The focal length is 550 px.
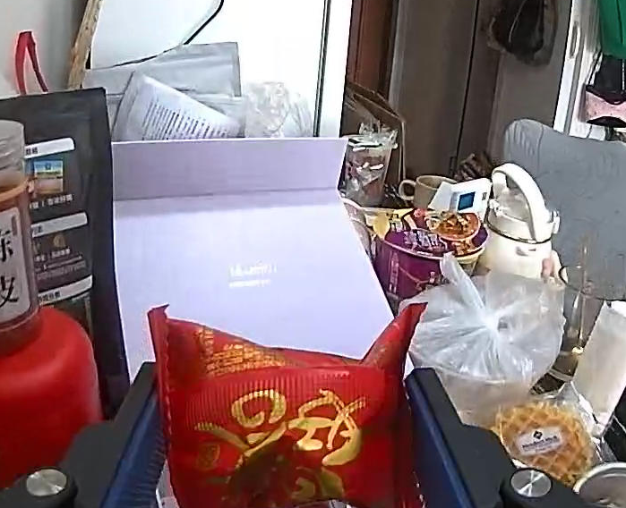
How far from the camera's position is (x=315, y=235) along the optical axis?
0.496 metres

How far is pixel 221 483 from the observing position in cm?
9.3

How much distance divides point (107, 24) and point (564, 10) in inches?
66.76

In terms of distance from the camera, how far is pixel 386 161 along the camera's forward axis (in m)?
0.905

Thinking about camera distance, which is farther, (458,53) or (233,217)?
(458,53)

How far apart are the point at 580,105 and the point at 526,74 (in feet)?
1.276

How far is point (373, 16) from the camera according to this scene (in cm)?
373.3

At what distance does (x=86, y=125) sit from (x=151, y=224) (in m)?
0.117

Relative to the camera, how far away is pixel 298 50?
3.342ft

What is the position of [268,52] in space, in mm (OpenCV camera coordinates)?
(-83, -386, 1001)

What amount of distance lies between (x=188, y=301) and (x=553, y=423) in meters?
0.310

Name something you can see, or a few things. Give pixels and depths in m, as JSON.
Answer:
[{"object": "open lavender box", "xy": [250, 256], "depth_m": 0.461}, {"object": "red bottle", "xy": [26, 399], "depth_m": 0.251}, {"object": "black pouch", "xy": [73, 225], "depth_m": 0.364}]

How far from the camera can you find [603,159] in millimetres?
833

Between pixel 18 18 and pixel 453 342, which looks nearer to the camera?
pixel 453 342

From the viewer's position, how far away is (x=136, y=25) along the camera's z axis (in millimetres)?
927

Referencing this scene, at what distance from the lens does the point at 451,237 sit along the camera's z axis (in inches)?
24.08

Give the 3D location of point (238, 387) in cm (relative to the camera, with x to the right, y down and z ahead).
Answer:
(-1.3, 2.4, 9.6)

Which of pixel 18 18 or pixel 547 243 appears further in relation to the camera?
pixel 18 18
